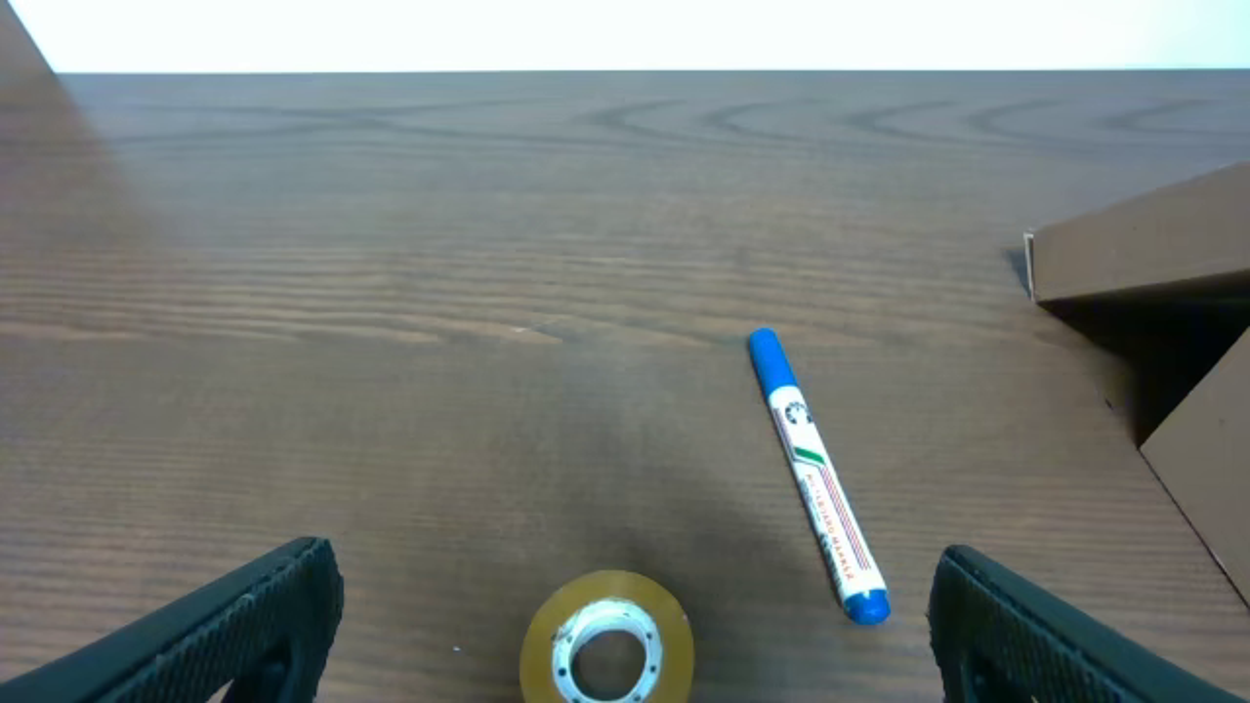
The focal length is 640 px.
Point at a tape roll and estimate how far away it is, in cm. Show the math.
Position in the image: (610, 602)
Edges: (526, 636), (692, 636)
Apparent span = 692 − 526 = 166 px
True span ≈ 5.4 cm
Depth = focal length × true span ÷ apparent span = 640 × 5.4 ÷ 166 = 20.8 cm
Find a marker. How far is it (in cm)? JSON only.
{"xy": [844, 545], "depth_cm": 23.1}
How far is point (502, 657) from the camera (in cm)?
22.0
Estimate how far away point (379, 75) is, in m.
0.567
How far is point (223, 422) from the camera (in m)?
0.295
